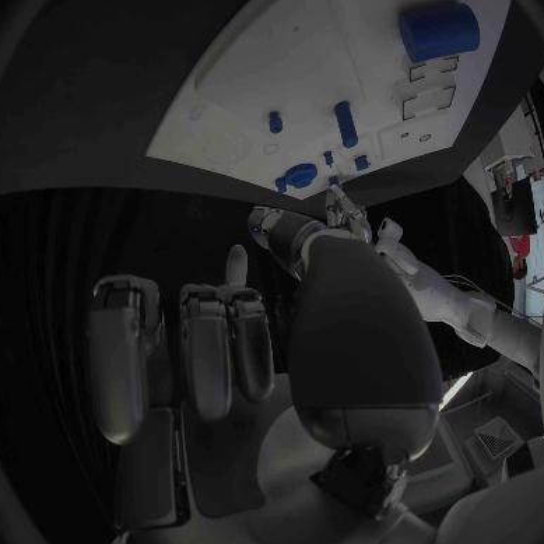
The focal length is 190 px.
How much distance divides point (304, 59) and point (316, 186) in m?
0.322

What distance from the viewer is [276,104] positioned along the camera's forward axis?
150 millimetres

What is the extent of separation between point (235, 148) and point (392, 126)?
0.229 metres

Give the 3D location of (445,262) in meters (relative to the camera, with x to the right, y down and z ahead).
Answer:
(1.109, -0.044, 0.890)

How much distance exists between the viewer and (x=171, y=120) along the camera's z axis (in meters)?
0.151

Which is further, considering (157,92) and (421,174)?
(421,174)

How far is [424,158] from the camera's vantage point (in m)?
0.317

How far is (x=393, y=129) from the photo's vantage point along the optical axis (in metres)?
0.210

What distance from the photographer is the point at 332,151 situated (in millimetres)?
276

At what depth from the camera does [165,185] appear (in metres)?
0.270

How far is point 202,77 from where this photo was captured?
10.9 cm

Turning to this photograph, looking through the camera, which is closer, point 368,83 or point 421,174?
point 368,83

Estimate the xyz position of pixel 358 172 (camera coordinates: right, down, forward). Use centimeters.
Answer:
(19.1, -17.6, 36.5)

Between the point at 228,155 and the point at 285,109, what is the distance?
10.9 centimetres

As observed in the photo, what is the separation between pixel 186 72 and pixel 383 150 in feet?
1.032

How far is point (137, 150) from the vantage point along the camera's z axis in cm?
17.7

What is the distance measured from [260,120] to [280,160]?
0.369 ft

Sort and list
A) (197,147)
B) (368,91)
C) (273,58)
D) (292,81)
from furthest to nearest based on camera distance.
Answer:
1. (197,147)
2. (368,91)
3. (292,81)
4. (273,58)

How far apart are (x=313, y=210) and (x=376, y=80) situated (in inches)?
19.65

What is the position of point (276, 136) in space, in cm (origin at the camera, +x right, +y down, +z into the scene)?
(0.5, -14.0, 21.8)

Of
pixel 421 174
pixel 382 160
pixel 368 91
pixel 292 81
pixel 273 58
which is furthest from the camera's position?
pixel 421 174

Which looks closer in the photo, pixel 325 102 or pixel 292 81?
pixel 292 81

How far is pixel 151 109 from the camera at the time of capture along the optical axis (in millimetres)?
136
